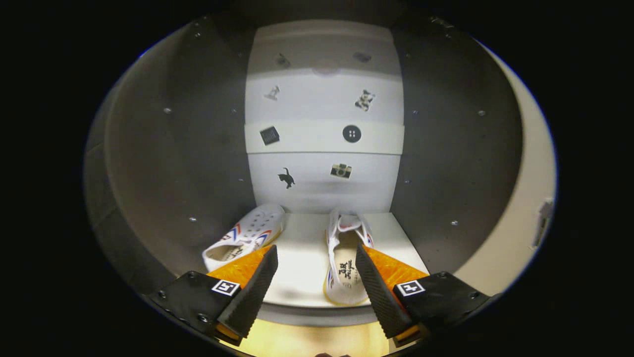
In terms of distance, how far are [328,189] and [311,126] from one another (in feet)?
0.519

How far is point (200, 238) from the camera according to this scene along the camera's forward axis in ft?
0.577

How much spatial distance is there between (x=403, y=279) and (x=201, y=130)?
0.300 m

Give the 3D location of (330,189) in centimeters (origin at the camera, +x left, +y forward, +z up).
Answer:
(-2.1, 35.7, -1.2)

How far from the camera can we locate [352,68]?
24.9cm

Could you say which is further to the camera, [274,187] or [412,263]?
[274,187]

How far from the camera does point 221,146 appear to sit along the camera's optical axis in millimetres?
237

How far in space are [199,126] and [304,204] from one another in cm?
28.5

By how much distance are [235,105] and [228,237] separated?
0.282 metres

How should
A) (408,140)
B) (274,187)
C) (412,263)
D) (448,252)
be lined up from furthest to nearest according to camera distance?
(274,187) → (408,140) → (412,263) → (448,252)

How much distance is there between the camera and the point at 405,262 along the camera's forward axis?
206mm

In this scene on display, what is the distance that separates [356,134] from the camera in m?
0.307

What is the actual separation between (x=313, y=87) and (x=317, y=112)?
6.7cm

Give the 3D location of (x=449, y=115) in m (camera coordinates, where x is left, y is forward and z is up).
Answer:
(-0.172, 0.145, 0.107)

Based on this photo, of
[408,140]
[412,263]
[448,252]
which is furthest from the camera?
[408,140]

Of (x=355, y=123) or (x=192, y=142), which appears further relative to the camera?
(x=355, y=123)

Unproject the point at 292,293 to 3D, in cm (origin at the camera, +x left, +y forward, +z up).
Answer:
(3.6, 16.2, -16.0)

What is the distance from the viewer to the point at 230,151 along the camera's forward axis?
270 millimetres

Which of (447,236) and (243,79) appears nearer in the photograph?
(447,236)

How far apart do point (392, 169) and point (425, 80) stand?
0.228 metres

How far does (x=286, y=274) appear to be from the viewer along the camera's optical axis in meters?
0.194

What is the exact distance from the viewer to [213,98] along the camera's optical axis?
0.612ft

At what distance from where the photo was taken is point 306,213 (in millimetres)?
382
